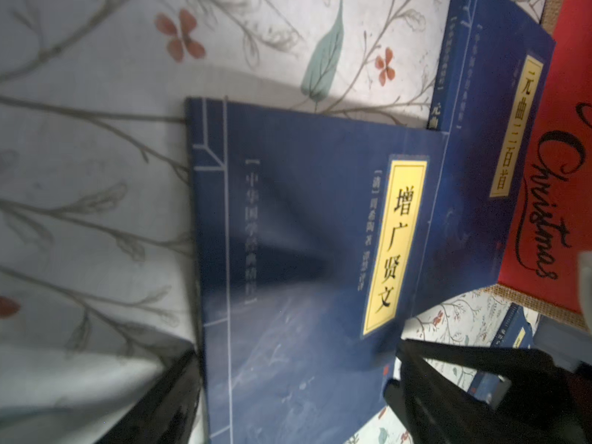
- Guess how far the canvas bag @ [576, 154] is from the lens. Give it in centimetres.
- About 18.2 cm.
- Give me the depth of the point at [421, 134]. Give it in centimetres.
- Roughly 12.5 cm.
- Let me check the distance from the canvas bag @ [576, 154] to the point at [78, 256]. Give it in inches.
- Roughly 11.7 in in a straight line.
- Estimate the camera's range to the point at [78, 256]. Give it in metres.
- That's 0.068 m.
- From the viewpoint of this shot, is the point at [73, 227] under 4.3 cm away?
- Nope
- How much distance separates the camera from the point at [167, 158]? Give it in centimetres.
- It's roughly 7.4 cm from the lens.
